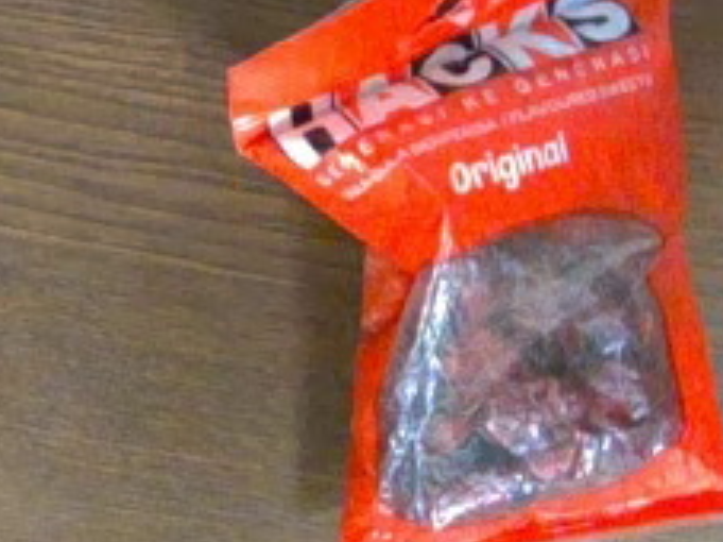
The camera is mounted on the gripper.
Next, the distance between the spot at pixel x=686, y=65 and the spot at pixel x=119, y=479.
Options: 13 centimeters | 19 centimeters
19 centimeters

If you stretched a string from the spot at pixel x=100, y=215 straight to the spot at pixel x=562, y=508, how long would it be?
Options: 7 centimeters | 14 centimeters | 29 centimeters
14 centimeters

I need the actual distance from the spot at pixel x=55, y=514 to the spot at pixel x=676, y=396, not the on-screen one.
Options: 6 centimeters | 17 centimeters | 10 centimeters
17 centimeters

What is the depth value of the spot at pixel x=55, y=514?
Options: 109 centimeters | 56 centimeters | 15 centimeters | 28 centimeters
28 centimeters

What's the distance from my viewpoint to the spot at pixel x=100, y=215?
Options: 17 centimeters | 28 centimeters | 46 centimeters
28 centimeters

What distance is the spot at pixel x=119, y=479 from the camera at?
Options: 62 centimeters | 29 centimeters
29 centimeters

